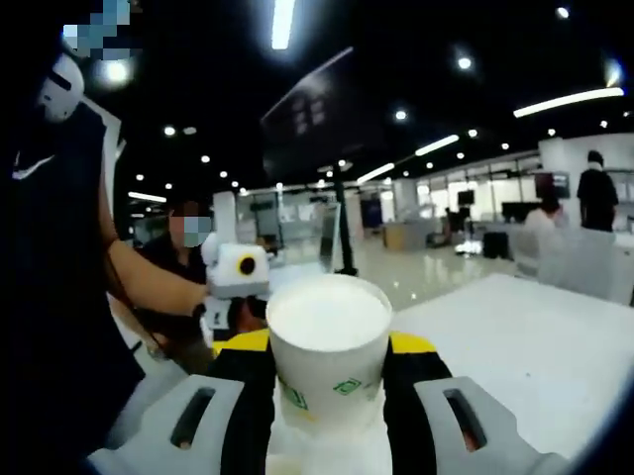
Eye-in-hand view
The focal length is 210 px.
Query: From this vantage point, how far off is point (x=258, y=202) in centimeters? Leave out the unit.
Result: 657
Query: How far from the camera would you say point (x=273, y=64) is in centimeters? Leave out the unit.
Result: 160
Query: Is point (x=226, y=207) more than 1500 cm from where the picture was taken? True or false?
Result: False
